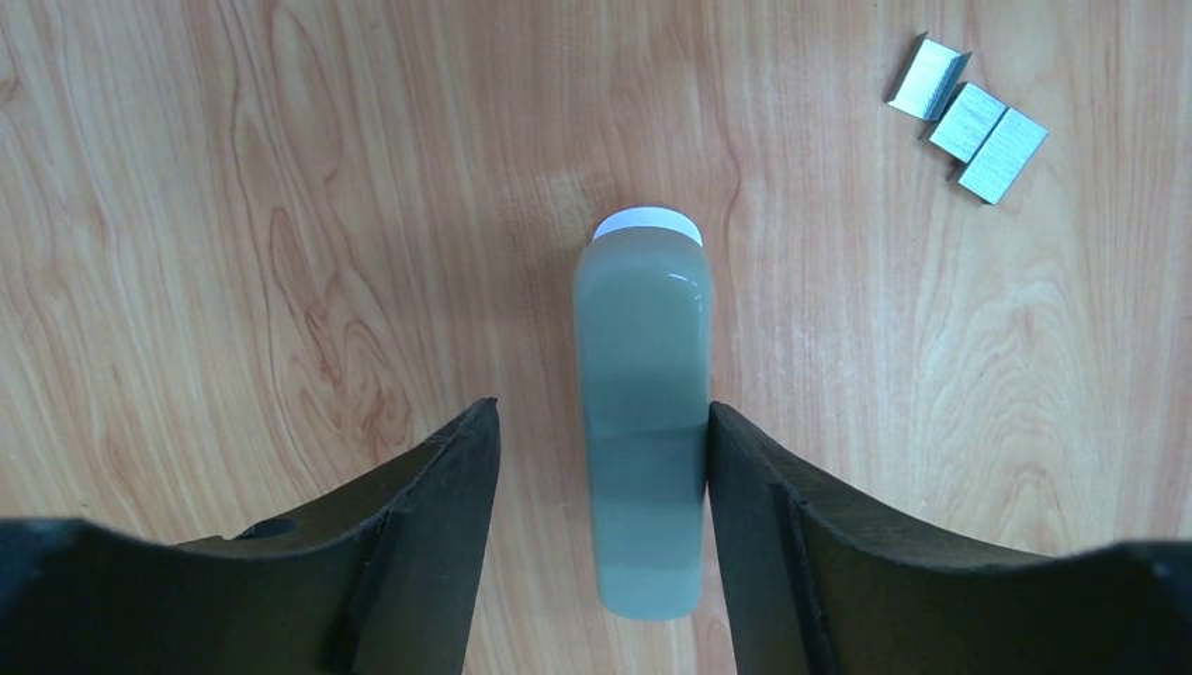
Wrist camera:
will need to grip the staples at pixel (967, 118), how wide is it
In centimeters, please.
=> Looks like 1.2 cm.
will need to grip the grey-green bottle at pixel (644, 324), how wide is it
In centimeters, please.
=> Looks like 2.8 cm.
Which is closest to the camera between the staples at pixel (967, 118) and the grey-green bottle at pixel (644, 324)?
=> The grey-green bottle, I think.
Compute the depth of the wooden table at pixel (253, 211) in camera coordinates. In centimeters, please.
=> The camera is 17.2 cm from the wooden table at pixel (253, 211).
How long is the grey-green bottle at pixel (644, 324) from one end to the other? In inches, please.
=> I make the grey-green bottle at pixel (644, 324) about 4.2 in.
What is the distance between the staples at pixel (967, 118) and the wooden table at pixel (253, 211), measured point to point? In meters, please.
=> Close to 0.194 m.
